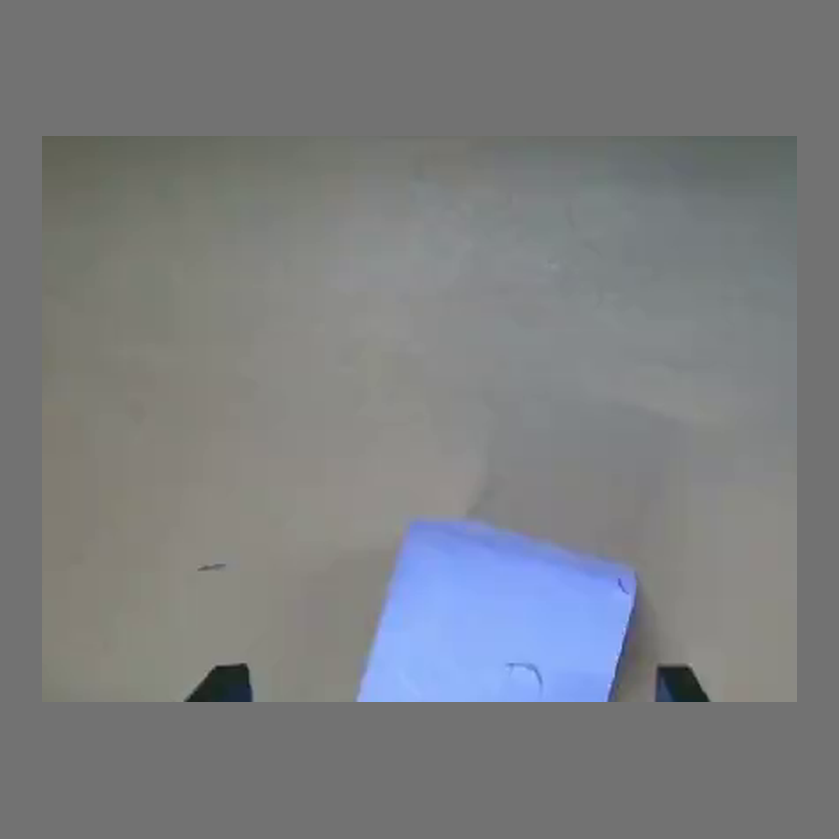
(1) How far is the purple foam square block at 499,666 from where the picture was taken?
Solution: Roughly 17.2 cm from the viewpoint.
